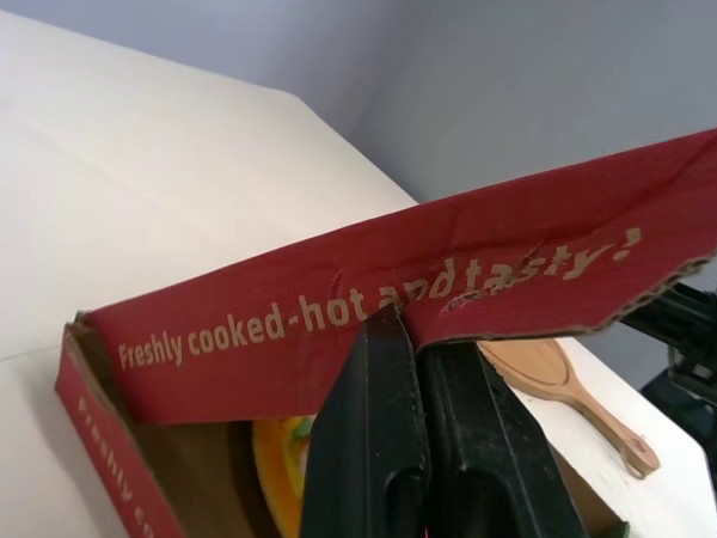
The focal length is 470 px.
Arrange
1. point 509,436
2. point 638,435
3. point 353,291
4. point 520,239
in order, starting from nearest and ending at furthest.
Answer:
point 509,436
point 520,239
point 353,291
point 638,435

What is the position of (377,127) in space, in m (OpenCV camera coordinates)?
(0.034, -0.261, 0.878)

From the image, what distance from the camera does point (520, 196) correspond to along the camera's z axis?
0.09m

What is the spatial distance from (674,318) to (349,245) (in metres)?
0.21

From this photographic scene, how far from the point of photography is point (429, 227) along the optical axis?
3.89 inches

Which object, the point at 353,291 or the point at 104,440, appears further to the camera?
the point at 104,440

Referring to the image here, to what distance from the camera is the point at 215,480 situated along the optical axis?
19.3cm

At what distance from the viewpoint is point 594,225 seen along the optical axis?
0.08 metres

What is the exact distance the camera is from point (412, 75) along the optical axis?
2.782 feet

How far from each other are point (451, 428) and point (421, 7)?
0.93 metres

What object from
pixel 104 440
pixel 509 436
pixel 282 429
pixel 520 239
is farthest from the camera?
pixel 282 429

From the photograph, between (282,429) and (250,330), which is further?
(282,429)

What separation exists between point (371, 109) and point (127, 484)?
32.61 inches

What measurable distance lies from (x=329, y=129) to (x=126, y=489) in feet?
2.31

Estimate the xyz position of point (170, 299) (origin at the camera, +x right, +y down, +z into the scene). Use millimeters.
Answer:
(-58, 9, 145)

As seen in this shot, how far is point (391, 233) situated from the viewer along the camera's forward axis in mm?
104

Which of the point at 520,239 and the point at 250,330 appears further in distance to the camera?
the point at 250,330

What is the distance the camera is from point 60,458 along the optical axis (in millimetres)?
172

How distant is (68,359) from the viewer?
0.554ft

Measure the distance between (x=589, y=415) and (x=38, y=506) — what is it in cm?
46.8

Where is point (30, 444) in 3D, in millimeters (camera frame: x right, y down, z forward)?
(-119, 64, 170)

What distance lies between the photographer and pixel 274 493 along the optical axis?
19.2cm

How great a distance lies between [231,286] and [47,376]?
12.0cm
